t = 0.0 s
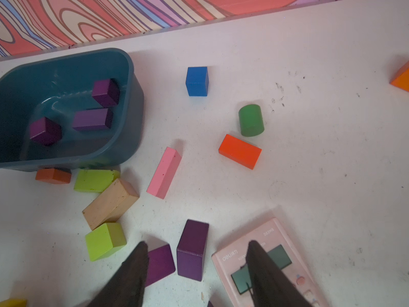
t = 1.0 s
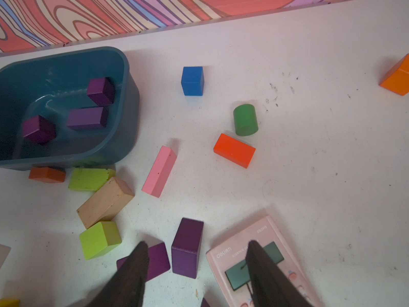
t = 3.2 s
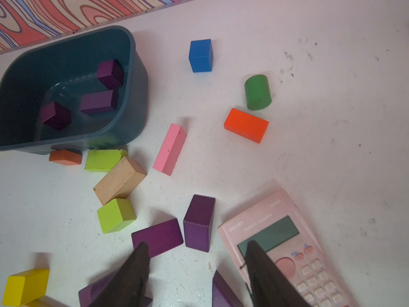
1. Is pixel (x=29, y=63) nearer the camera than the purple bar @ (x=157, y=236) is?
No
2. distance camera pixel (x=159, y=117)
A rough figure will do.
About 268 millimeters
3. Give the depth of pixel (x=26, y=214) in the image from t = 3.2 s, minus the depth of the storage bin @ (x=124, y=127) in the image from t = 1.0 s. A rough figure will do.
47 millimeters
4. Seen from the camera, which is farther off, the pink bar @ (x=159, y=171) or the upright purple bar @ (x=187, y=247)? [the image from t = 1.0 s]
The pink bar
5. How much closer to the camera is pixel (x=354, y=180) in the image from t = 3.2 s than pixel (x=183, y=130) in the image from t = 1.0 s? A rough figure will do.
69 millimeters
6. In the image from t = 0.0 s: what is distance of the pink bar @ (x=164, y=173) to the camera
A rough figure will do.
About 217 millimeters
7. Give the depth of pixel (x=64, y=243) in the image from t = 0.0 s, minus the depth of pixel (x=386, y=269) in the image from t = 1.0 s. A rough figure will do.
45 millimeters
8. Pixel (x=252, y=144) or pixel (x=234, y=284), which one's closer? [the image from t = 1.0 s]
Pixel (x=234, y=284)
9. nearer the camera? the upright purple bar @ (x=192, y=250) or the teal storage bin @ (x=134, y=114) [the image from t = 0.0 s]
The upright purple bar
